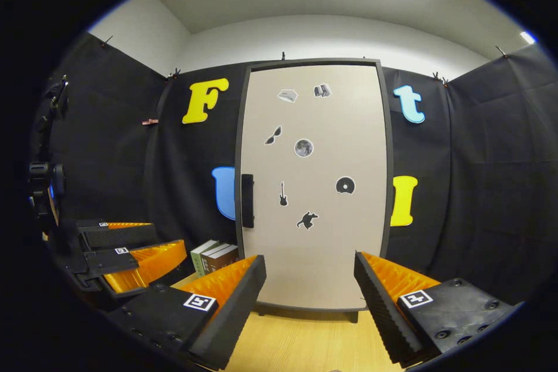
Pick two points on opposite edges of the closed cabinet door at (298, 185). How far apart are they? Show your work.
Physical size ≈ 35.5 cm
Edge pixels: (239, 185), (391, 185)
Size in the image = 391 - 239 = 152 px
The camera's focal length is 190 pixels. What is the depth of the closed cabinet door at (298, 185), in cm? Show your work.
Distance = focal length × physical size / size in the image = 190 × 35.5 / 152 = 44.4 cm
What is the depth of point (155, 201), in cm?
91.6
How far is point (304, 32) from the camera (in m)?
1.048
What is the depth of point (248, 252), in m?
0.452
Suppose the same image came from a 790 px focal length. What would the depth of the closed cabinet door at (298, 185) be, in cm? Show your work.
Distance = focal length × physical size / size in the image = 790 × 35.5 / 152 = 184.5 cm
